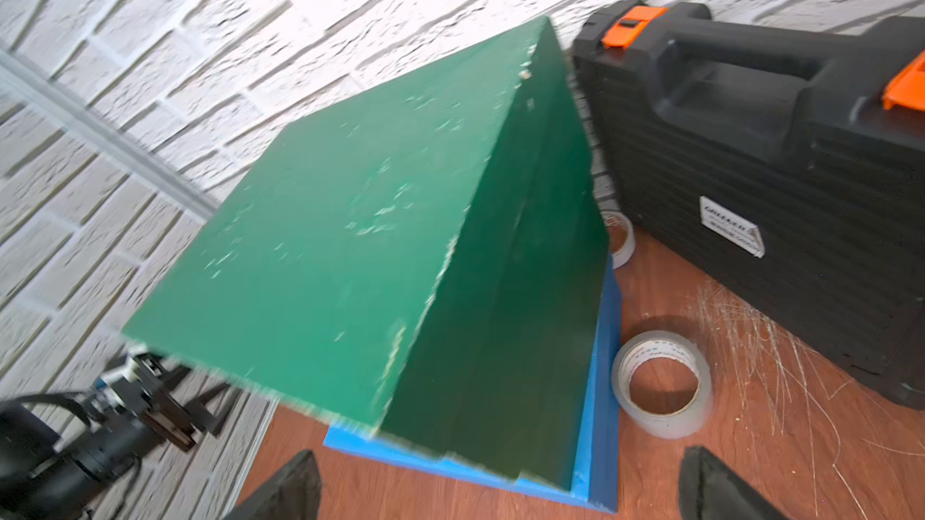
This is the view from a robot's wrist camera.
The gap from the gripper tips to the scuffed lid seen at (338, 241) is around 0.16 m.
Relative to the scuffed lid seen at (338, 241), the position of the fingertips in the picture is lower.
